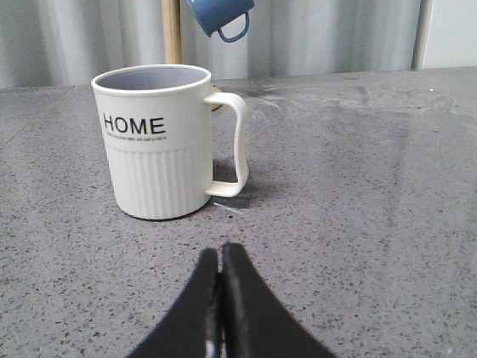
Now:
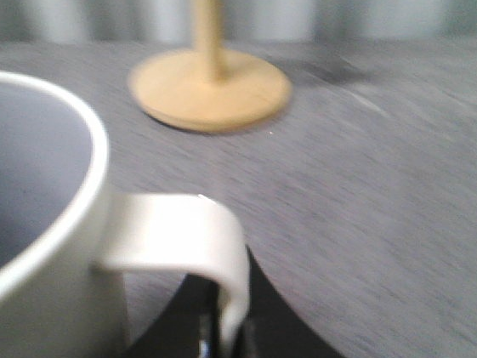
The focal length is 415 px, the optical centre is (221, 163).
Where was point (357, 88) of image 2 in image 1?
[266, 97]
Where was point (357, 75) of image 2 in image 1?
[268, 92]
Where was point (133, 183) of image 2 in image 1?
hidden
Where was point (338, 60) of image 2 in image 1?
[259, 86]
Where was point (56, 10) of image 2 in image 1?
[73, 63]
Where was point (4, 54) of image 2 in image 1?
[37, 91]
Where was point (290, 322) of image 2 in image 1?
on the gripper
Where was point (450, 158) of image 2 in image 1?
[307, 121]
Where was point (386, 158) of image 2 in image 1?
[272, 123]
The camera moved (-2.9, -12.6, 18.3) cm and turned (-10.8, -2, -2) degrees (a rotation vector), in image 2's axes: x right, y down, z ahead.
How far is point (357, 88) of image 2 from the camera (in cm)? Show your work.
Match in image 1: (266, 97)
Lens distortion: small
With the camera's turn undone = (266, 97) rotated by (10.8, 2, 2) degrees = (287, 15)
Parallax in y = 15 - 88 = -73 px
Pixels from centre = 15 - 163 = -148 px
Depth = (focal length * move down - pixels from centre * move ahead) / parallax = (415 * (-12.6) - (-148) * 18.3) / (-73) = (-5229 - (-2708.4)) / (-73) = -2520.6 / (-73) = 34.5 cm
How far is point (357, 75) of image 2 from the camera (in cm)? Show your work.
Match in image 1: (268, 92)
Lens distortion: small
With the camera's turn undone = (268, 92) rotated by (10.8, 2, 2) degrees = (290, 9)
Parallax in x = 290 - 357 = -67 px
Pixels from centre = 290 - 221 = 69 px
Depth = (focal length * move right - pixels from centre * move ahead) / parallax = (415 * (-2.9) - 69 * 18.3) / (-67) = (-1203.5 - 1262.7) / (-67) = -2466.2 / (-67) = 36.8 cm
